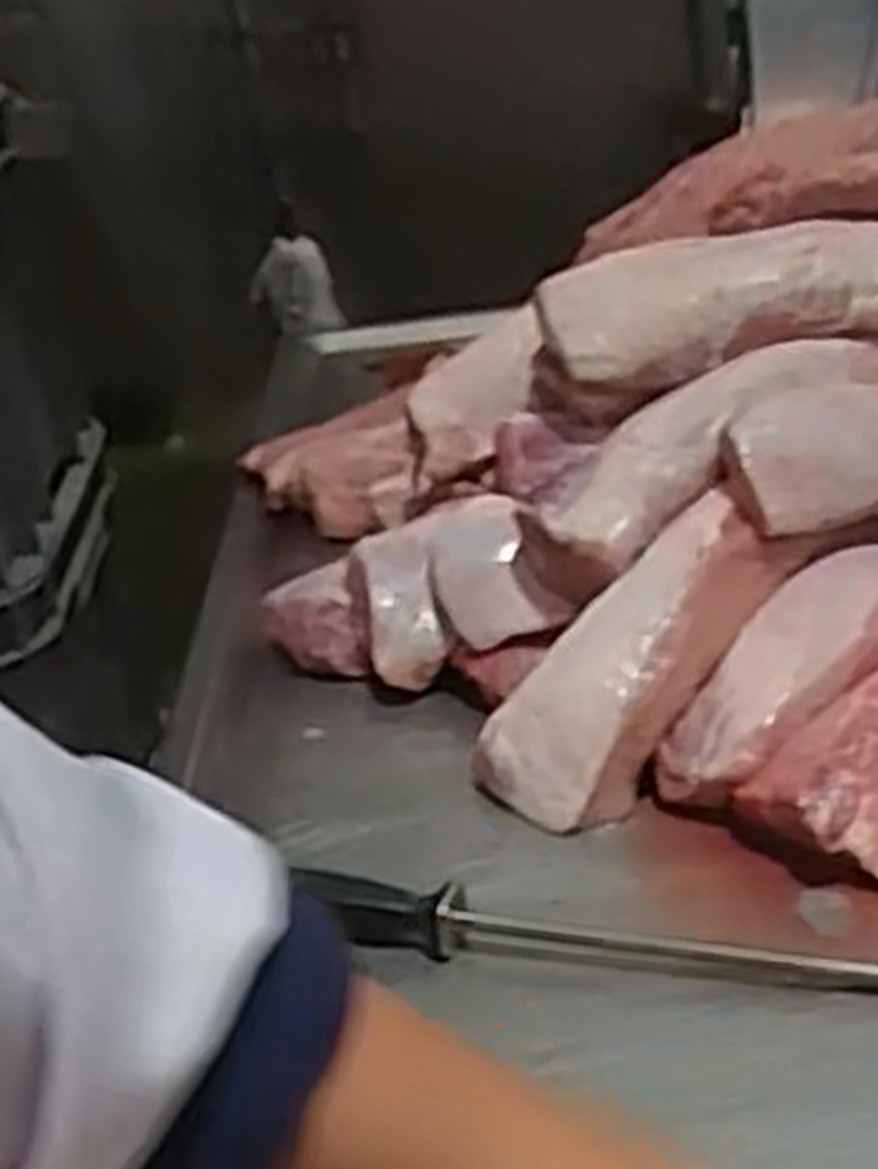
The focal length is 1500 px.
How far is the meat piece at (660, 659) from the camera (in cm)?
100.5
